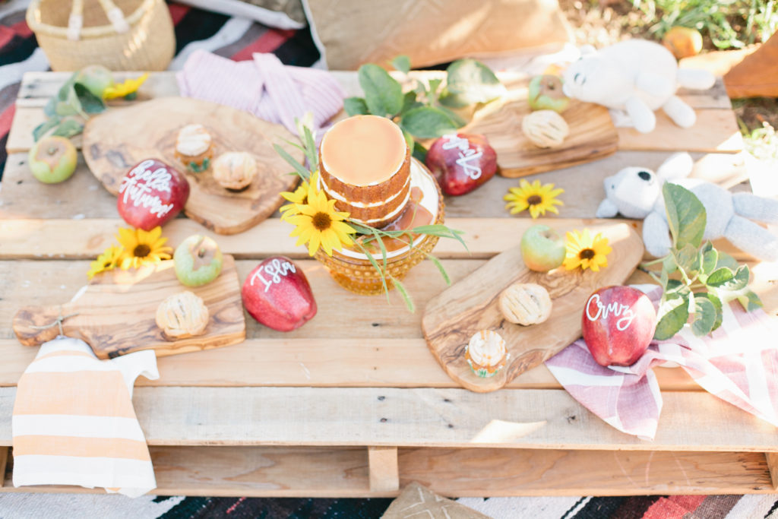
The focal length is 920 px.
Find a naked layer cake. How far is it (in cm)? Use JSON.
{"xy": [366, 169], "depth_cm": 95.4}
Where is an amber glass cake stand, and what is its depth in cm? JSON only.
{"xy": [395, 265], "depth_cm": 106.3}
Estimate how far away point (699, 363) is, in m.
1.098
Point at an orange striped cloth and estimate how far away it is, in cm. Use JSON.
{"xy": [82, 420], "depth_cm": 108.1}
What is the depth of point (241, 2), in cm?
162.9
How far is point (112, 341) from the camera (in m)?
1.114
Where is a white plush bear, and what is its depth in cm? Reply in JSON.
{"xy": [634, 82], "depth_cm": 128.7}
